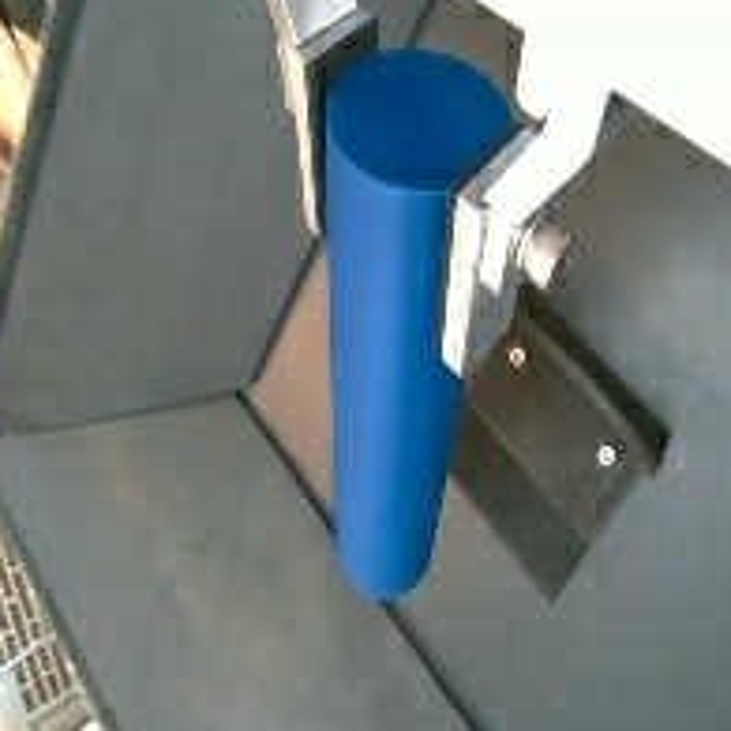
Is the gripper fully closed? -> No, partly open
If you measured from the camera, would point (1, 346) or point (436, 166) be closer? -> Point (436, 166)
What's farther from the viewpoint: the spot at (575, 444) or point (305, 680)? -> Point (305, 680)
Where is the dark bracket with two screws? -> The bracket is on the dark gray panel at the right.
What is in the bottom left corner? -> A light grid-like object
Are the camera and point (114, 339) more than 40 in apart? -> No
